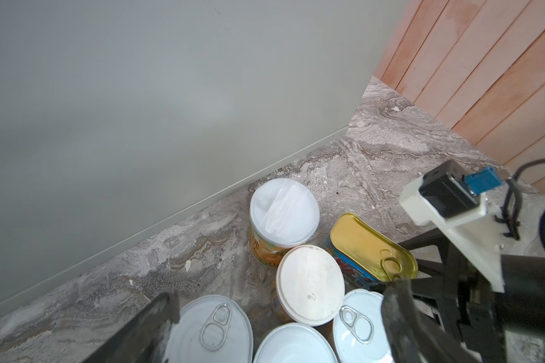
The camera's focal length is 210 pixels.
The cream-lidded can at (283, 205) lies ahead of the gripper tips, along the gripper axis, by 13.0 centimeters.
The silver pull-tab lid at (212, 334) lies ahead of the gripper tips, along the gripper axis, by 4.5 centimeters.
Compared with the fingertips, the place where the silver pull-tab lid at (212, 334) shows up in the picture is lower.
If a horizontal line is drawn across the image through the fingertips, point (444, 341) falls below it.
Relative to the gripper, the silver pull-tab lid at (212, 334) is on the left.
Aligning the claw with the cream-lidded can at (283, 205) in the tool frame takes 1.0 centimeters to the right and 3.6 centimeters down.
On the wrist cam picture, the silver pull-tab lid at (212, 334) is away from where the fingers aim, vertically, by 10.3 centimeters down.
